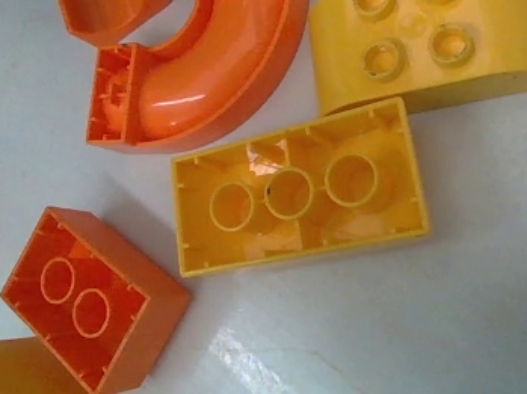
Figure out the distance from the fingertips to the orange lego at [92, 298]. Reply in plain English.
The straight-line distance between the gripper tips and the orange lego at [92, 298] is 3.5 in.
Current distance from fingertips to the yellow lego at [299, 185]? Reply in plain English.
From the end effector fingertips to the yellow lego at [299, 185] it is 2.3 in.
